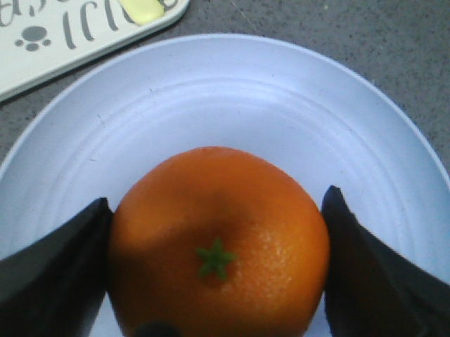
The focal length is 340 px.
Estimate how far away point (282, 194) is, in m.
0.099
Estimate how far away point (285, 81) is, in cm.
20.7
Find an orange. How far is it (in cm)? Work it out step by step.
Pixel: (218, 203)
Opposite edges: (110, 241), (328, 241)
Apparent span = 328 - 110 = 218 px
True span ≈ 6.4 cm
Depth = focal length · true span / apparent span = 340 · 6.4 / 218 = 10.0 cm
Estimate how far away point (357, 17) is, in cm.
25.1
